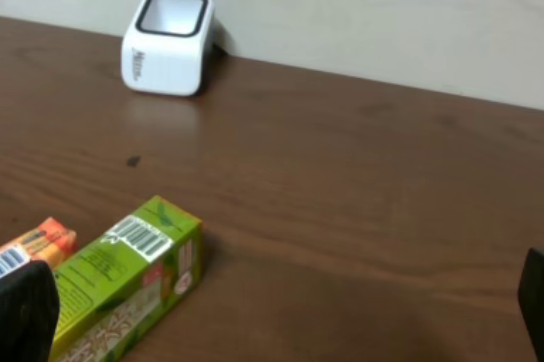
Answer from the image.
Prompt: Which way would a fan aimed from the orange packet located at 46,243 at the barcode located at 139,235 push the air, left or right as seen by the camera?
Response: right

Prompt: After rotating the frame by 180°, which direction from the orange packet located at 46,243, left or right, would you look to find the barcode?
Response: left

